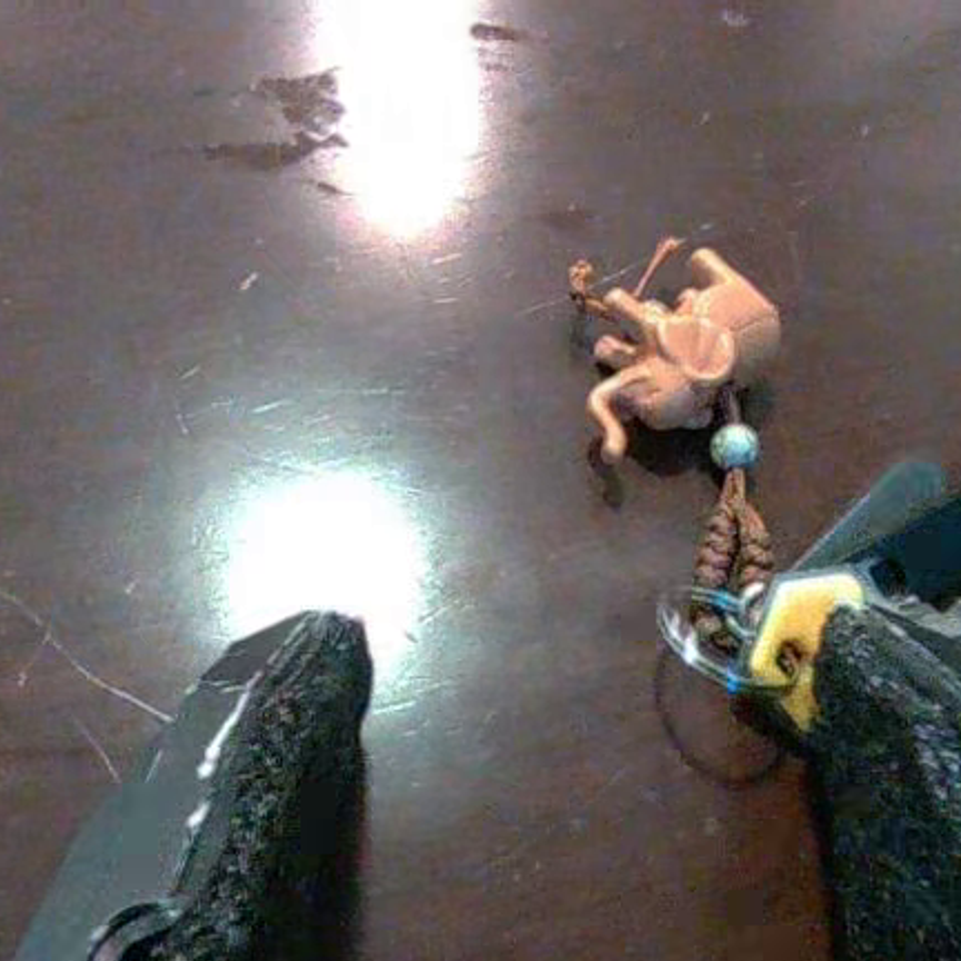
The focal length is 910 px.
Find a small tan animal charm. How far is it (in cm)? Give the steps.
Location: (704, 343)
Edges: (597, 361), (778, 315)
Size in the image = sqrt((778 - 597)^2 + (361 - 315)^2) = 187 px
Actual size: about 2.8 cm
Distance = focal length * actual size / size in the image = 910 * 2.8 / 187 = 13.6 cm
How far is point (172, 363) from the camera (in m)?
0.144
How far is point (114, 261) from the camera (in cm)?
15.5
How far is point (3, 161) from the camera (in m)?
0.166
